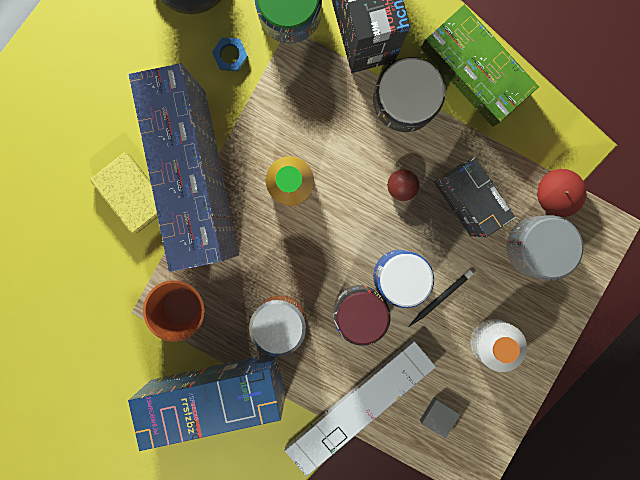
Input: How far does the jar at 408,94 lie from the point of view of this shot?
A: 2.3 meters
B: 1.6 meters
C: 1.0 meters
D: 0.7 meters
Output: B
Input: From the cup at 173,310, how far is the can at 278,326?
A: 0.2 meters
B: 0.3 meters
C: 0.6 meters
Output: A
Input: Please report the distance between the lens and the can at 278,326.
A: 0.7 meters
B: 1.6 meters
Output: B
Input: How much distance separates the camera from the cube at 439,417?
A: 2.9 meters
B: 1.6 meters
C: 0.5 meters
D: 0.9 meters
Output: B
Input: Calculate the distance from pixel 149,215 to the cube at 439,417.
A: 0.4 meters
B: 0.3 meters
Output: A
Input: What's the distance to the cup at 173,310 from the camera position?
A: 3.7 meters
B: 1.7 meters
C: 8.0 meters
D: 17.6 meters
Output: B
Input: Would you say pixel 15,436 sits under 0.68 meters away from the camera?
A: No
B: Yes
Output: A
